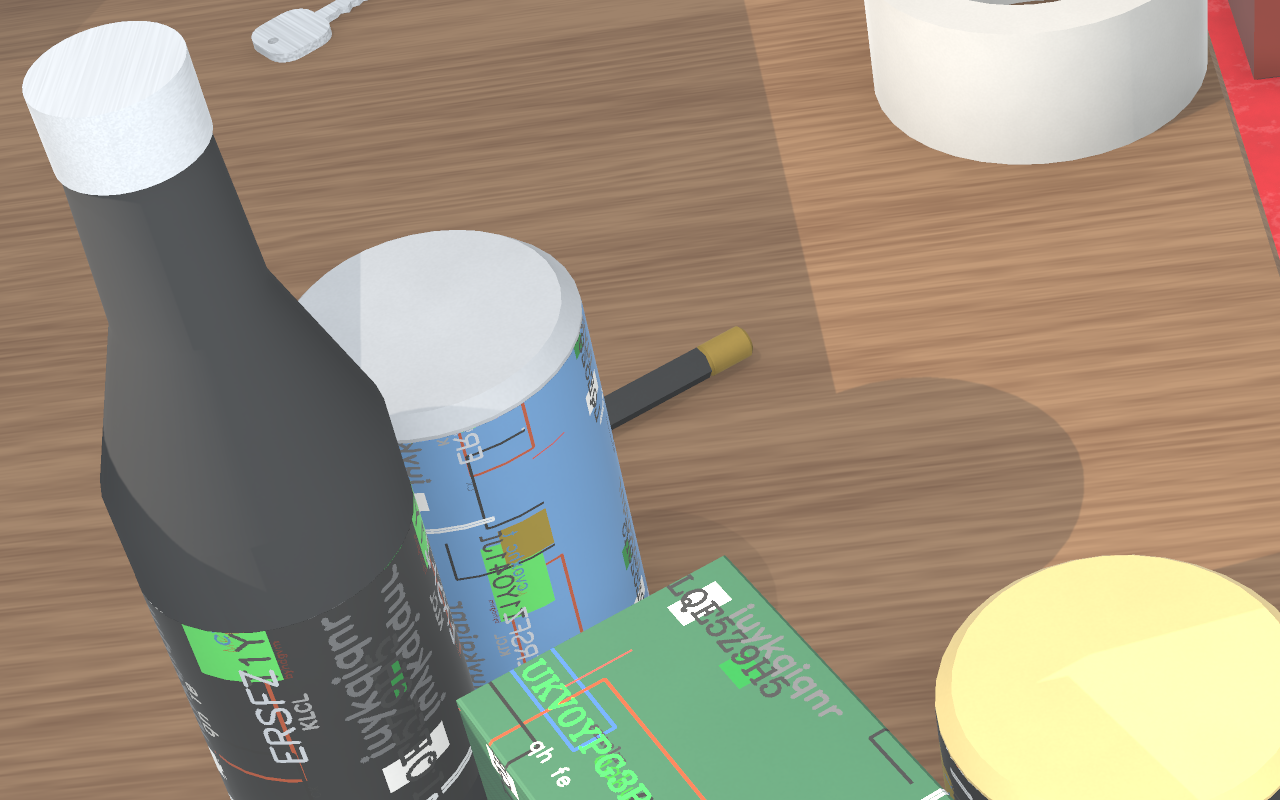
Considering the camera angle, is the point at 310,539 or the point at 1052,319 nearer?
the point at 310,539

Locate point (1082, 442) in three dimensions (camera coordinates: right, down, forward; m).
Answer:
(0.119, 0.011, 0.651)

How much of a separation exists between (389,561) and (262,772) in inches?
2.36

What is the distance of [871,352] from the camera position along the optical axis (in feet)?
2.271

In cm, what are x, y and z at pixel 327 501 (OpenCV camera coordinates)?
(-6.1, 2.0, 47.2)

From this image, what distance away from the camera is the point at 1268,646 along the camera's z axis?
0.543m

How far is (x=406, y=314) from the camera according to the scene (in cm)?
56.1

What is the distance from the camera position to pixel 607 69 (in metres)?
0.823

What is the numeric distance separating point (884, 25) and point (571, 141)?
0.113 m

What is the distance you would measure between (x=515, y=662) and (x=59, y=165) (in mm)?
199

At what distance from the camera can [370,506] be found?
482 millimetres

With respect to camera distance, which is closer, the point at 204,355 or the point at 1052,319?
the point at 204,355

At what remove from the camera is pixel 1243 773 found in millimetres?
518

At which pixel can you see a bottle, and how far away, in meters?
(248, 457), 0.462 meters

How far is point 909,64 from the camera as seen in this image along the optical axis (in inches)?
29.33

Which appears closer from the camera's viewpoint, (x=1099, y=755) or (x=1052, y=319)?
(x=1099, y=755)

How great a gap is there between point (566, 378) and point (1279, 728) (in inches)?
6.89

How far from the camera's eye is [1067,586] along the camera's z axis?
1.856ft
